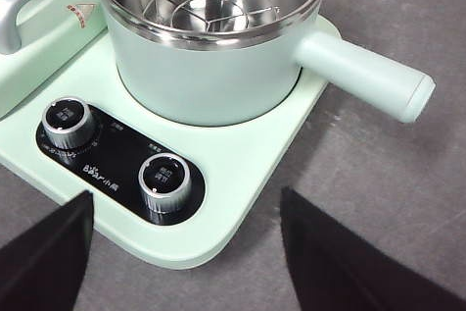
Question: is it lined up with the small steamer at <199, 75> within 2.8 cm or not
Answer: Yes.

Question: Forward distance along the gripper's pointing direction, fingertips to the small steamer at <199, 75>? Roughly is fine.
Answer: ~16 cm.

